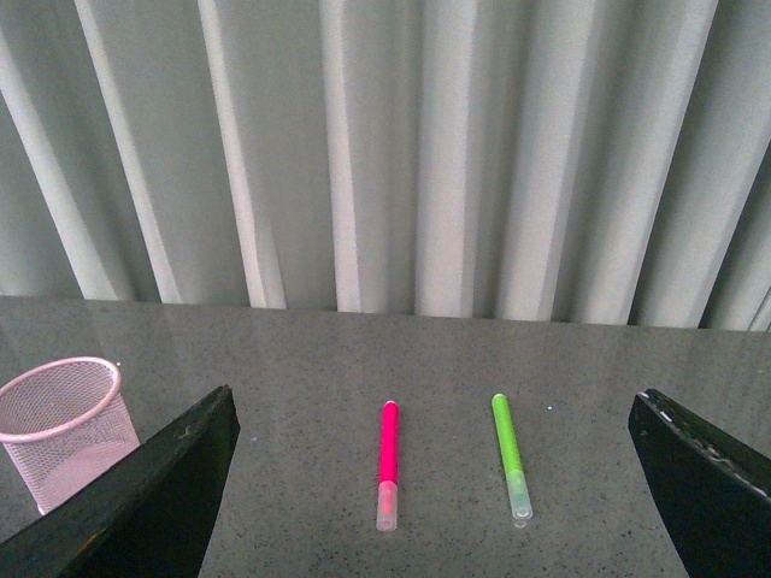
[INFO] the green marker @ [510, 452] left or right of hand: Right.
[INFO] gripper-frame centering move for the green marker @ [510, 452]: 10.2 centimetres to the right, then 26.4 centimetres down.
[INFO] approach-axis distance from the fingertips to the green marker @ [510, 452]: 22.3 centimetres.
